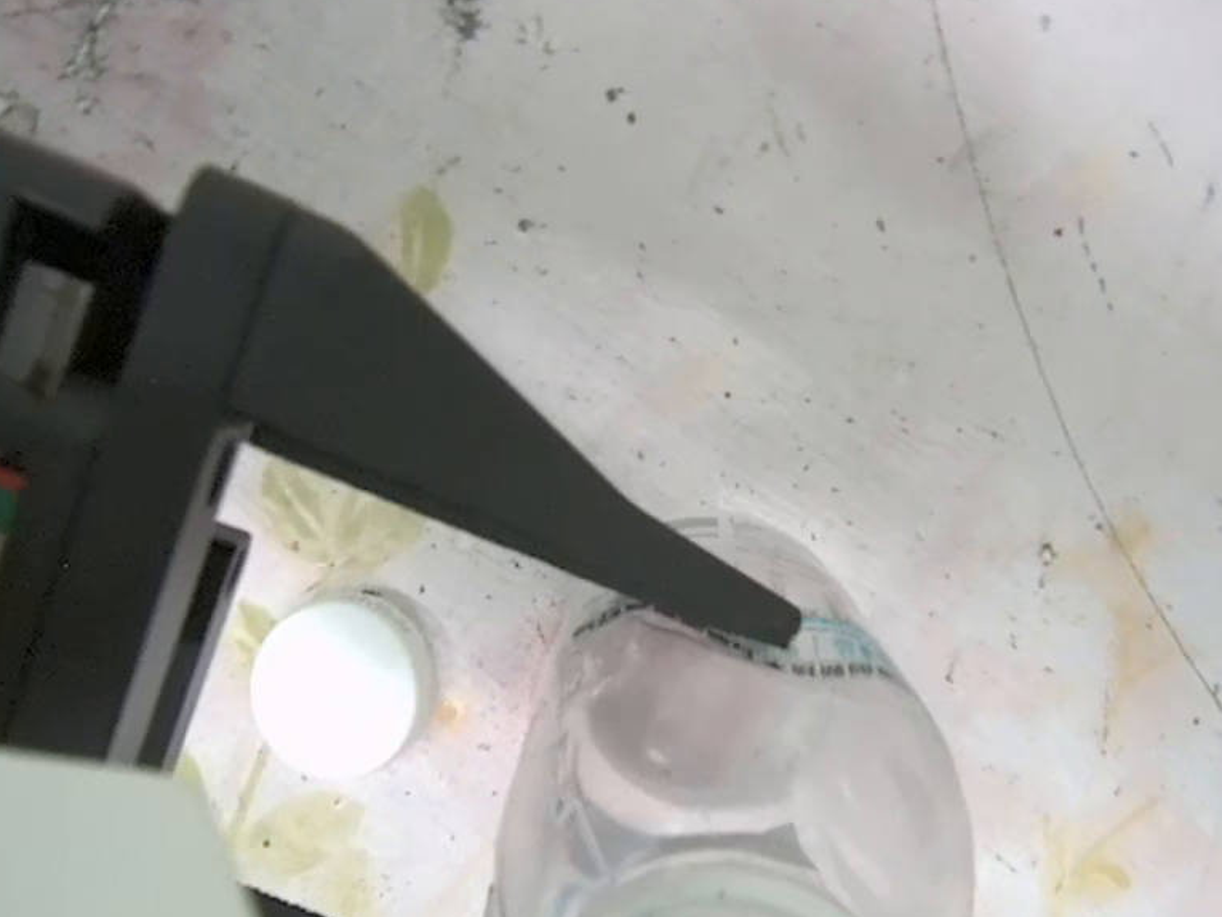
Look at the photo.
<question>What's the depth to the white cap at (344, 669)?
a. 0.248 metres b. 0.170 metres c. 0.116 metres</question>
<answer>a.</answer>
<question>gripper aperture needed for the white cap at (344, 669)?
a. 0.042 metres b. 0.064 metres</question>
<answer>a.</answer>
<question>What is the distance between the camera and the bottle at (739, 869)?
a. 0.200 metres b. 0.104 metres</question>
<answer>b.</answer>
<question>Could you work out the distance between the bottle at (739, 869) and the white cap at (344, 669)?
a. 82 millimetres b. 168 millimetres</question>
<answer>b.</answer>
